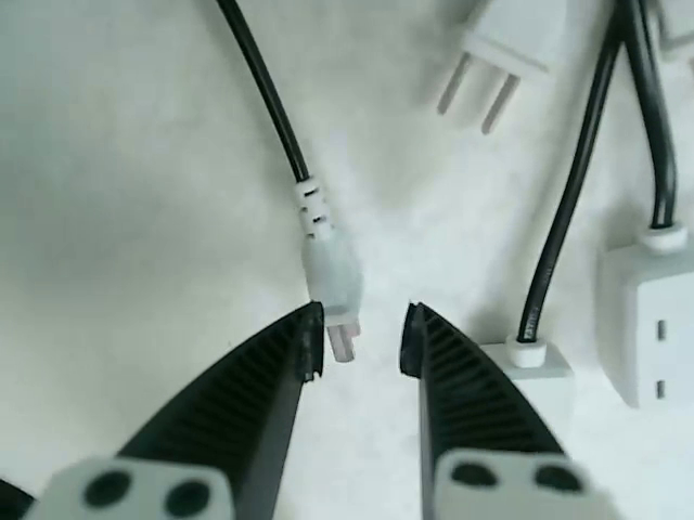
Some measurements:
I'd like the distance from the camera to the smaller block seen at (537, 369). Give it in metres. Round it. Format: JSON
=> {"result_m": 0.15}
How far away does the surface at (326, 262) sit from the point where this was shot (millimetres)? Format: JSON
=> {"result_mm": 143}
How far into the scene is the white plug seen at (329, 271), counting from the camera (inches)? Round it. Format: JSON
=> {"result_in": 6}
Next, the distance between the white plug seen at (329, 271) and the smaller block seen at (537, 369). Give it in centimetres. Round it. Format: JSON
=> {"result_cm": 7}
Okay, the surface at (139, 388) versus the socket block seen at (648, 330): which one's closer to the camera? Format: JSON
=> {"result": "socket block seen at (648, 330)"}
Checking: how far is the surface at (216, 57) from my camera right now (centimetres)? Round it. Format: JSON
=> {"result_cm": 13}
